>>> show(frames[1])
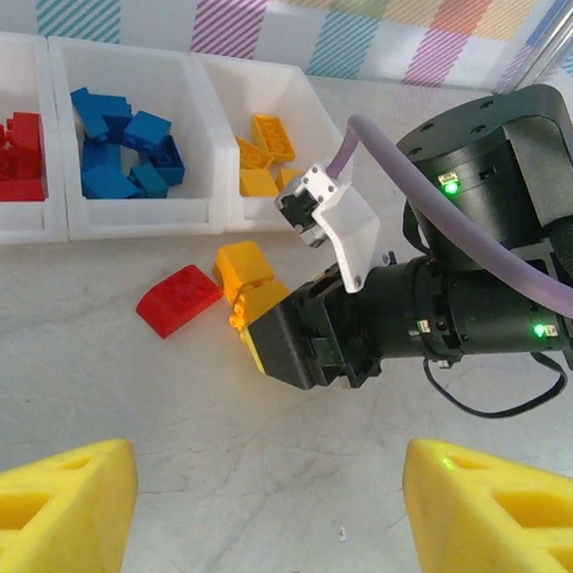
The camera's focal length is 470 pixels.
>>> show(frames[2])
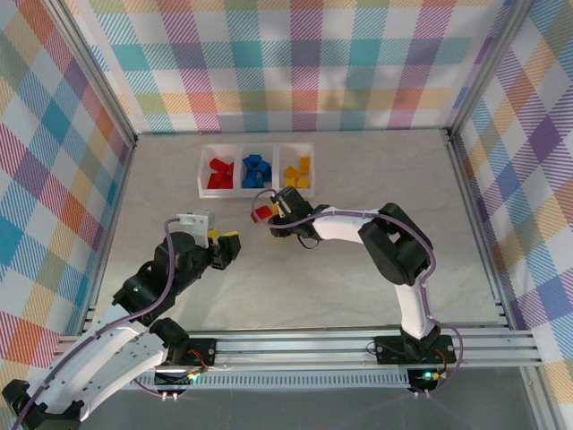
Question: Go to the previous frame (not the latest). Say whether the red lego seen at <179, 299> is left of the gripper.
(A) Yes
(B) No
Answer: (A) Yes

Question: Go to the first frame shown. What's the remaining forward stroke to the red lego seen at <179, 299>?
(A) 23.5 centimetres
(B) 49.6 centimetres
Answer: (A) 23.5 centimetres

